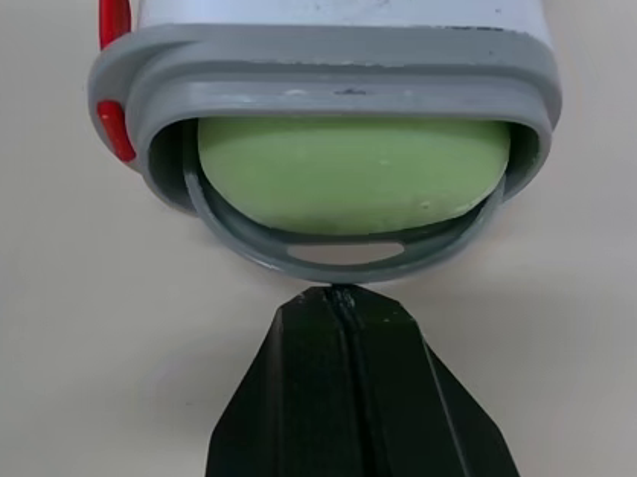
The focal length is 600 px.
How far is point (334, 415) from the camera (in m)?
0.062
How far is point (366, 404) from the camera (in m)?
0.064
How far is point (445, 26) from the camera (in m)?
0.084
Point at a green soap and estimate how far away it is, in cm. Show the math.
Pixel: (304, 176)
Opposite edges: (206, 176), (502, 176)
Apparent span = 502 - 206 = 296 px
True span: about 4.6 cm
Depth = focal length * true span / apparent span = 600 * 4.6 / 296 = 9.3 cm
